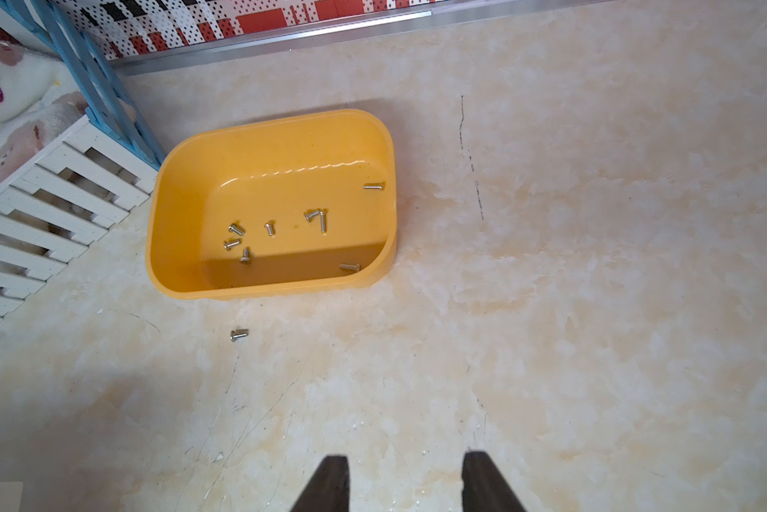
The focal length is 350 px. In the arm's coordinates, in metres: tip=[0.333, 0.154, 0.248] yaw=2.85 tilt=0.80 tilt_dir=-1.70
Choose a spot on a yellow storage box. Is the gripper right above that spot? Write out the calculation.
Yellow storage box: at (278, 125)
Going straight down, the gripper lands at: (441, 431)
Offset right in the image ~ -0.152 m
Offset up in the image ~ 0.269 m
Image right, in the arm's axes = (cos(yaw), sin(yaw)) = (cos(2.85), sin(2.85)) = (-0.958, 0.287)
Image up, in the arm's axes = (-sin(yaw), cos(yaw)) = (-0.287, -0.958)
Move = offset right * image right + offset up * image up = -0.152 * (-0.958, 0.287) + 0.269 * (-0.287, -0.958) = (0.068, -0.301) m
Target = tip + move = (0.333, 0.154) + (0.068, -0.301) = (0.401, -0.147) m
Distance to move = sqrt(0.068**2 + (-0.301)**2) = 0.309 m
Lined up (within 0.02 m)? 0.309 >= 0.02, so no
